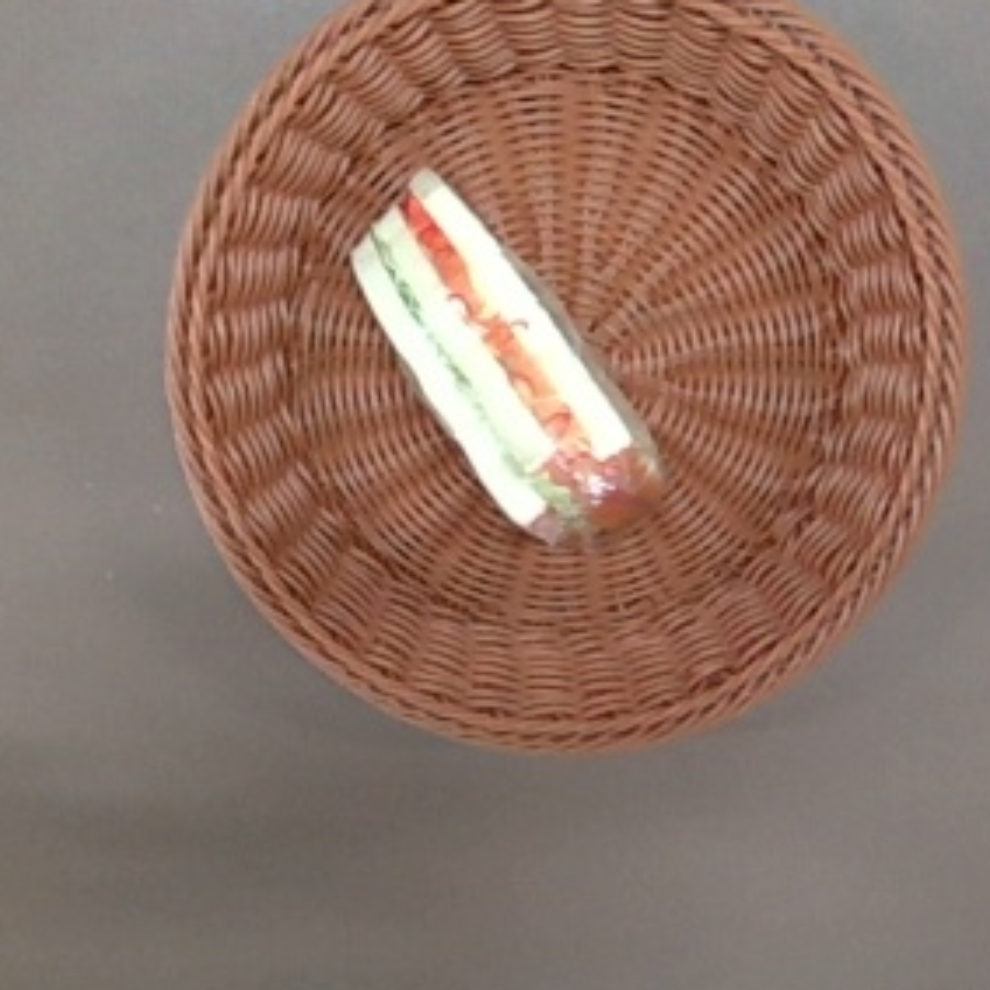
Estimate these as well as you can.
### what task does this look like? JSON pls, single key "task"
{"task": "picking up the sandwich from the basket or placing it there"}

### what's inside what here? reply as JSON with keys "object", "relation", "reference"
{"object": "sandwich", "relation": "in", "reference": "wicker basket"}

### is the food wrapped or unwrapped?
wrapped in clear film

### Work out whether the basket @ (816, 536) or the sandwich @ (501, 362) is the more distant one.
basket

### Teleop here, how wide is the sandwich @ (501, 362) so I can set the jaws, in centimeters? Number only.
5.3

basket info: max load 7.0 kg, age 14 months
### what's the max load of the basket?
The basket's max load is 7.0 kg.

